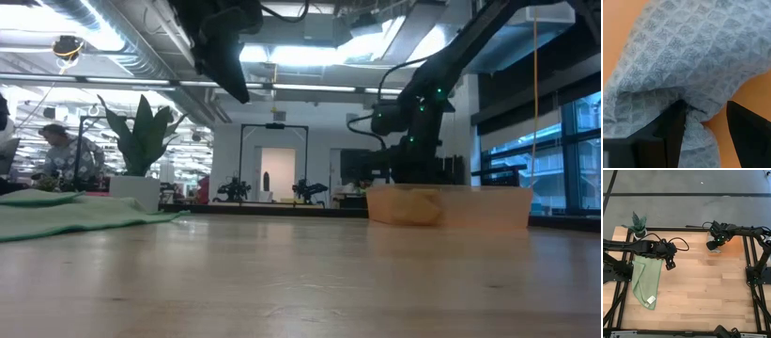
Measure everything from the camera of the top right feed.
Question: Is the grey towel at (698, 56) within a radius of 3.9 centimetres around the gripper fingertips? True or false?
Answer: false

